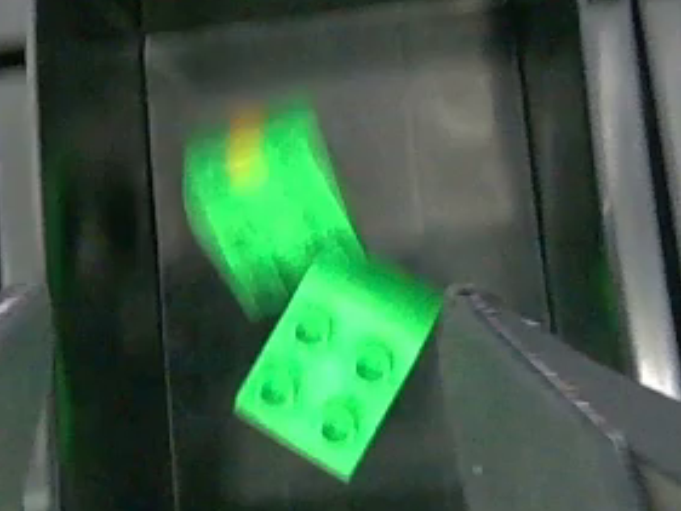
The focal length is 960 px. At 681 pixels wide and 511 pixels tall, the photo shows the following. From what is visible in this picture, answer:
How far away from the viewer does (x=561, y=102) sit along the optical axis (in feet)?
0.633

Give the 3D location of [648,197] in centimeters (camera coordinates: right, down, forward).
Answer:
(5.1, -1.0, 16.5)

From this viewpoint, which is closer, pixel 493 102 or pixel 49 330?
pixel 49 330

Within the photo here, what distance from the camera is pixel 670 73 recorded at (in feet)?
0.543

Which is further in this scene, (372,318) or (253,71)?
(253,71)

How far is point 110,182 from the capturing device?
0.704 ft

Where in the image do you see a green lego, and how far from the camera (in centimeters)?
(338, 364), 22.6 centimeters

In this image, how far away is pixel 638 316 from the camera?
0.165 metres

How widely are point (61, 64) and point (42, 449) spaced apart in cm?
7.6

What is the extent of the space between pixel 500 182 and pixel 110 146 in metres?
0.097

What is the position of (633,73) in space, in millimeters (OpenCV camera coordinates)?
(50, -31, 166)

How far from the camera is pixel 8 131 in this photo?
17.6 centimetres

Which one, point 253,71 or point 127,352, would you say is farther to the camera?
point 253,71

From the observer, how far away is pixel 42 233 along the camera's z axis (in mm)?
175

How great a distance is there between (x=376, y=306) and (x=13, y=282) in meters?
0.087

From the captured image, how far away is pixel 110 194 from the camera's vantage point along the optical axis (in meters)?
0.214

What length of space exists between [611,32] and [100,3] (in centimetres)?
11.4

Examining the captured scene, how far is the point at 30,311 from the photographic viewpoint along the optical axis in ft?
0.454
